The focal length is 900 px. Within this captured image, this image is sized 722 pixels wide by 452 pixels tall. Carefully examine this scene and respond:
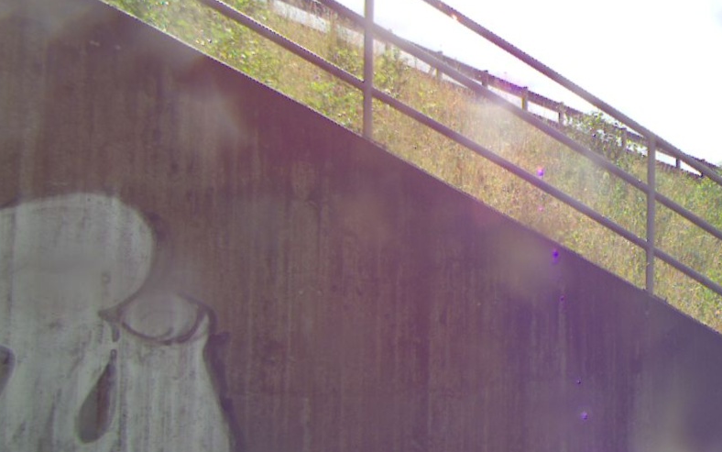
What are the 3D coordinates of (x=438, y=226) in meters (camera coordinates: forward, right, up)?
(5.93, 0.51, -0.01)

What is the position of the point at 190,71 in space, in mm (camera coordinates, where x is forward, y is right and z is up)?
(5661, -928, 833)

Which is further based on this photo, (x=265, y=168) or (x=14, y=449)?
(x=265, y=168)

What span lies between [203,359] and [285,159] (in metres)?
1.24

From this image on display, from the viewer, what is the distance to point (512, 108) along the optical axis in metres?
6.33

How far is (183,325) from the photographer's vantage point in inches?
215

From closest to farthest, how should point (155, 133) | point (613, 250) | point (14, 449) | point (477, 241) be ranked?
point (14, 449) < point (155, 133) < point (477, 241) < point (613, 250)

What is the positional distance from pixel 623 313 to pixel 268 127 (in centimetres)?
264

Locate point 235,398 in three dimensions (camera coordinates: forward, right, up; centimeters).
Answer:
(548, -71, -97)

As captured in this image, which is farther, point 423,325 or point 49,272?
point 423,325

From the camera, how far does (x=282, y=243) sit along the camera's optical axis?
5695 millimetres

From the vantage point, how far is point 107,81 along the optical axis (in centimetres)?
552

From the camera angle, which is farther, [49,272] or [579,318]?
[579,318]

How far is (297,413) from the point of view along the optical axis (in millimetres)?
5520

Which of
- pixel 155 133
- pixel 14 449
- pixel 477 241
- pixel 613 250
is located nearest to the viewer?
pixel 14 449

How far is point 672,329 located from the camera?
20.3 ft

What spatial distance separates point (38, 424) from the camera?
5.12m

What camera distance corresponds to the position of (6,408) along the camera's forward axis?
511 centimetres

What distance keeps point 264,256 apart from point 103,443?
4.32ft

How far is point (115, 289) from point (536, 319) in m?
2.55

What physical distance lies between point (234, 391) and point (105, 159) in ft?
4.63

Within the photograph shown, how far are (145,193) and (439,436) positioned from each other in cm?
218

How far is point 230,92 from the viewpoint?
574cm
